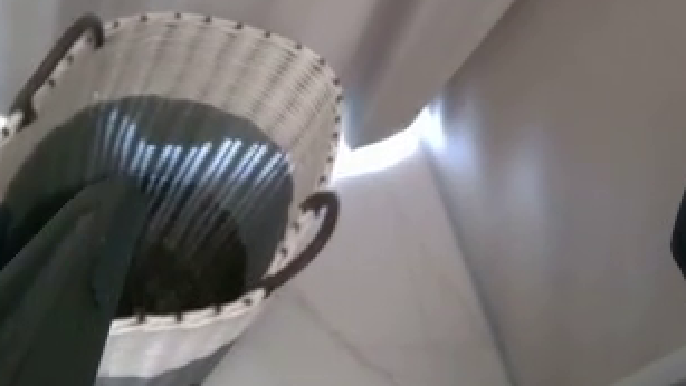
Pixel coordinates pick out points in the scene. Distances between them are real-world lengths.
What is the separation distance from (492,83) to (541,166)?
8.55 inches

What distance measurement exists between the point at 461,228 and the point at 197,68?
77.5 centimetres

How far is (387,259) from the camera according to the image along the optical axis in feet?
4.60

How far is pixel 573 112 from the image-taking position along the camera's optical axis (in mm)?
1293

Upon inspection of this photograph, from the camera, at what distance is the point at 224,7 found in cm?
114.6

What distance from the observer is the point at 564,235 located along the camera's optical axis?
129.2cm

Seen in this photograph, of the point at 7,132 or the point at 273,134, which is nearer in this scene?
the point at 7,132

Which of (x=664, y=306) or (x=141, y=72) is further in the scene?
(x=664, y=306)

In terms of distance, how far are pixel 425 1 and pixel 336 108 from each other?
1.490 feet

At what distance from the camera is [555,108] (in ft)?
4.36

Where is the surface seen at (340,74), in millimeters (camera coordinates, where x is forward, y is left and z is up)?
(1364, 4, 224)

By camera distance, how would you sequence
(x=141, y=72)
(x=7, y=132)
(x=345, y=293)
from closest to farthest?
(x=7, y=132) → (x=141, y=72) → (x=345, y=293)

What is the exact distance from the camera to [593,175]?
1.25m

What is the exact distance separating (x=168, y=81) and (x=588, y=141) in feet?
2.42

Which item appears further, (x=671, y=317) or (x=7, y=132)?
(x=671, y=317)

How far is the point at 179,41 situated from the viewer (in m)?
0.87

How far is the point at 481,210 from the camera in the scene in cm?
147.4

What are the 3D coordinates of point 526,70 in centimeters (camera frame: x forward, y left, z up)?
(139.2, -35.4, 23.8)

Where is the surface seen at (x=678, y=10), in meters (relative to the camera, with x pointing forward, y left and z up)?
(1.135, -0.533, 0.292)

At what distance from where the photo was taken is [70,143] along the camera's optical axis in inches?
34.09

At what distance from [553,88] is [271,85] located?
61.5cm

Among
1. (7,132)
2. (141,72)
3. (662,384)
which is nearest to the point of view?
(7,132)

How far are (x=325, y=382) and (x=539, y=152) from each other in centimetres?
58.6
